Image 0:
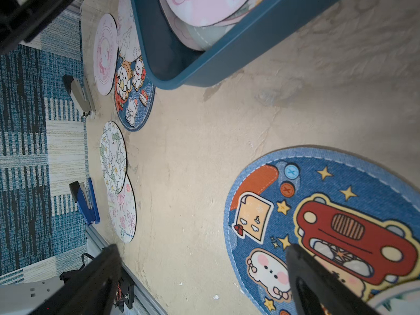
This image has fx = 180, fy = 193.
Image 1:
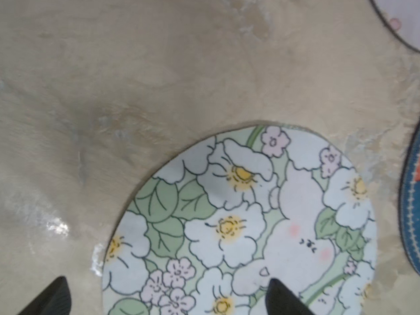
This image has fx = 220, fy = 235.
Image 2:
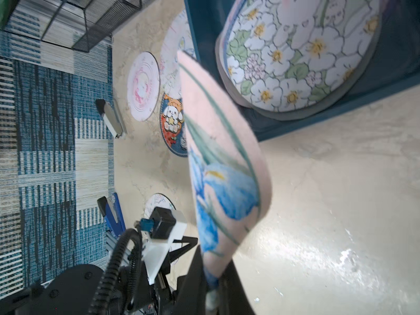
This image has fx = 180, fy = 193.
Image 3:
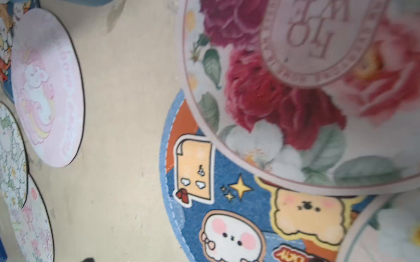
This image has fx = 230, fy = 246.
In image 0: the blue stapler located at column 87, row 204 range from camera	58.1 centimeters
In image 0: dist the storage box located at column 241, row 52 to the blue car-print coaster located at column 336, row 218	15.0 centimeters
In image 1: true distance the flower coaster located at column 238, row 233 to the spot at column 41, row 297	9.6 centimeters
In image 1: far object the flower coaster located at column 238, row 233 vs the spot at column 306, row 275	the spot at column 306, row 275
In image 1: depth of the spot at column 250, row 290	13.8 centimeters
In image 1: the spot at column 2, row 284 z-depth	9.5 centimeters
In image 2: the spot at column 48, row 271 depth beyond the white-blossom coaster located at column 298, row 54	41.4 centimeters
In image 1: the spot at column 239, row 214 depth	12.8 centimeters
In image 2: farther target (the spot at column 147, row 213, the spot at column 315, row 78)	the spot at column 147, row 213
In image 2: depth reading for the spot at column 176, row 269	45.6 centimeters
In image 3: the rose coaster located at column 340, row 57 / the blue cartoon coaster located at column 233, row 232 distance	12.3 centimeters
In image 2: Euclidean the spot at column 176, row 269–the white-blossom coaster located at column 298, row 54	49.4 centimeters
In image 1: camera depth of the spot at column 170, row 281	12.1 centimeters
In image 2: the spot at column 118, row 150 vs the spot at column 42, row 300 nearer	the spot at column 42, row 300
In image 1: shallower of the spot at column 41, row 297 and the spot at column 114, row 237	the spot at column 41, row 297
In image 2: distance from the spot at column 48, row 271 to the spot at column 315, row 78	93.7 centimeters
